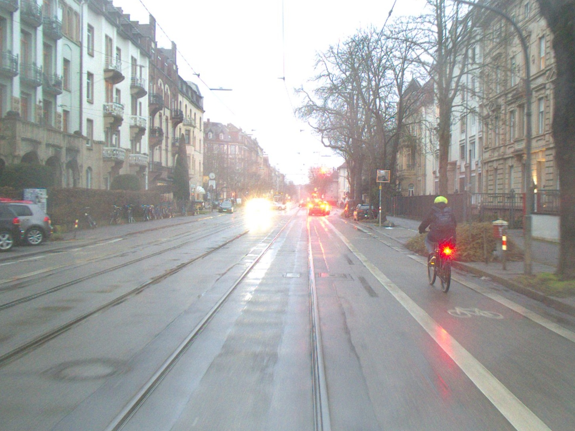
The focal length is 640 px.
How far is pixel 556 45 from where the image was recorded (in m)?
11.4

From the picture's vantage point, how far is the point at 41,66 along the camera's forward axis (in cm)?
4062

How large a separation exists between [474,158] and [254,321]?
5256cm

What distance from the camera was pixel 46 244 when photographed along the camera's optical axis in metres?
23.7

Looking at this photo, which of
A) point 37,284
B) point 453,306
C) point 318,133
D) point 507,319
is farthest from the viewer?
point 318,133

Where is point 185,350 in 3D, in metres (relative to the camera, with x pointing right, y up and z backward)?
(-1.10, -1.39, -7.06)

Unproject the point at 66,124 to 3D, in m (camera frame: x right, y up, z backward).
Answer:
(-15.80, 6.25, -47.01)

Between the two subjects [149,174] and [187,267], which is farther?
[149,174]

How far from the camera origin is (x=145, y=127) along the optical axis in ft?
210

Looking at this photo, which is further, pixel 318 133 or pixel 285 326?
pixel 318 133

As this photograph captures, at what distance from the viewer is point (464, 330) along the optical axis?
26.3 feet

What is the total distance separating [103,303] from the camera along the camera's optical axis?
9.95 m

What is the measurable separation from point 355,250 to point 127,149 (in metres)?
44.0

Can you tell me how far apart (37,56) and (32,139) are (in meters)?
7.10

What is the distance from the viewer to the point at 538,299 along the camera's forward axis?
1077 cm

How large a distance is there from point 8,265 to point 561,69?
13.6 meters

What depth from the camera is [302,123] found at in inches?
2374

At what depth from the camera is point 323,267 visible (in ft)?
50.4

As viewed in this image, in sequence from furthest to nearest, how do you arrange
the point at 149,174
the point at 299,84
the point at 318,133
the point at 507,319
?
1. the point at 149,174
2. the point at 318,133
3. the point at 299,84
4. the point at 507,319

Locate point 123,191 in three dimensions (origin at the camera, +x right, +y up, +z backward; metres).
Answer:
(-9.80, 1.38, -39.20)

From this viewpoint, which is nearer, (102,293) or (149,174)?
(102,293)

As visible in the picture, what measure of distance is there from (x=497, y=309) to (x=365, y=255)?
950 cm

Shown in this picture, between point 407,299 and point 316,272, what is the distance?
4075 millimetres
